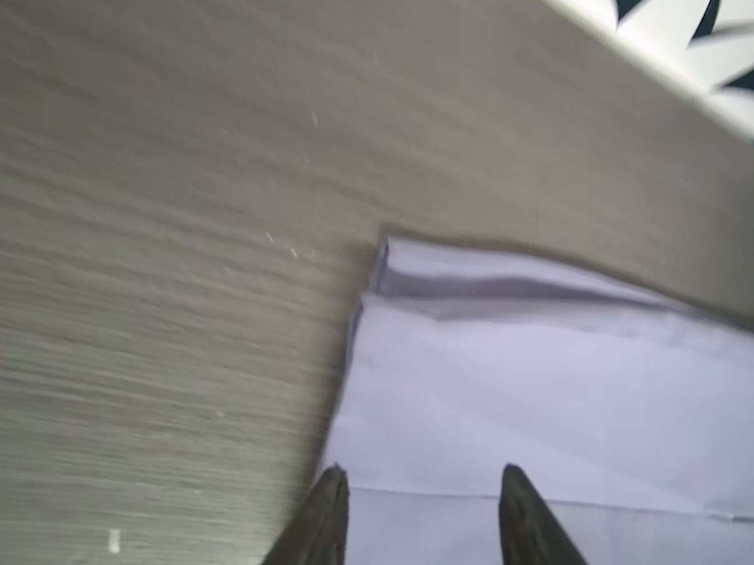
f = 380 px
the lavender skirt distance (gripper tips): 19.8cm
